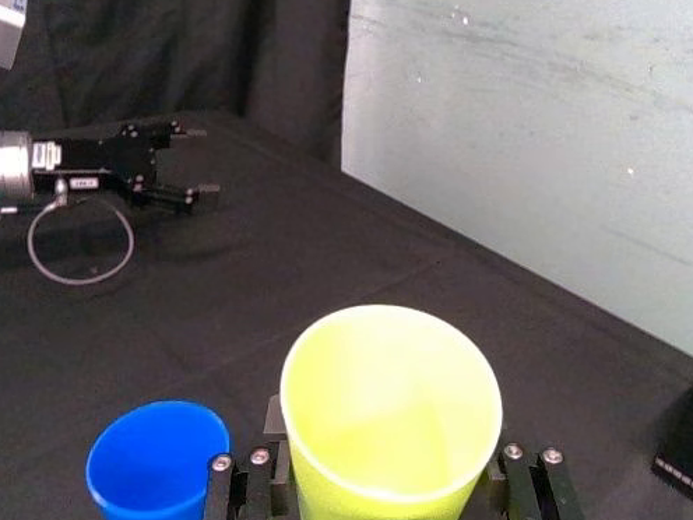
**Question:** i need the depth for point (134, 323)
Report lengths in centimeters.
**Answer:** 45.7 centimeters

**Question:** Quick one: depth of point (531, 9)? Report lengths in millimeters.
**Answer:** 752 millimeters

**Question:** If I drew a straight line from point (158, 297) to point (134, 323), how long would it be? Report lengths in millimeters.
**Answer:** 39 millimeters

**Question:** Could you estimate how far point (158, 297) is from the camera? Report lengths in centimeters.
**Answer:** 48.9 centimeters

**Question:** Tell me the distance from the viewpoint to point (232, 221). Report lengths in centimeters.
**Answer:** 61.8 centimeters

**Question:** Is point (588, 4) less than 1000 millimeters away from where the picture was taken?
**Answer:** yes

